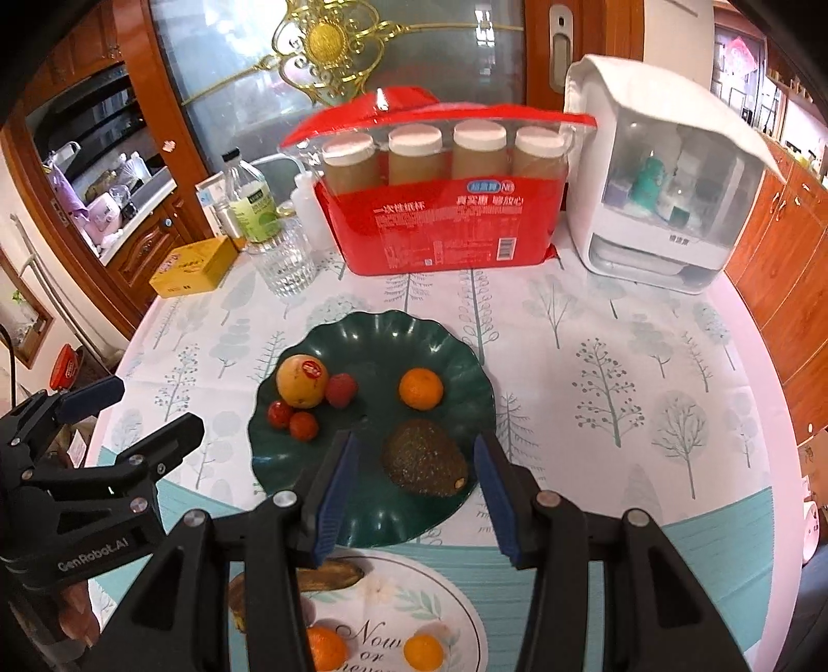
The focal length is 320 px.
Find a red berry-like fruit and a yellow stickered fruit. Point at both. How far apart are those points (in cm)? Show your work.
Red berry-like fruit: at (340, 389), depth: about 28.8 cm
Yellow stickered fruit: at (301, 380), depth: about 28.0 cm
Gap across the image: about 3.6 cm
Depth gap = 28.8 - 28.0 = 0.8 cm
Distance = sqrt(gap across the image^2 + depth gap^2) = sqrt(3.6^2 + 0.8^2) = 3.7 cm
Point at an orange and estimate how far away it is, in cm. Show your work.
Pixel: (420, 389)
Opposite edges: (402, 376), (440, 402)
Apparent size = sqrt((440 - 402)^2 + (402 - 376)^2) = 46 px
Physical size: about 4.2 cm
Distance from the camera = focal length * physical size / apparent size = 320 * 4.2 / 46 = 29.2 cm
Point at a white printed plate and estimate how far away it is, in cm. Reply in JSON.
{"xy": [466, 610], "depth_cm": 19.7}
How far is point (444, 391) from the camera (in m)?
0.303
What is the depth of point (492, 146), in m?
0.256
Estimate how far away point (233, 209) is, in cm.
42.0
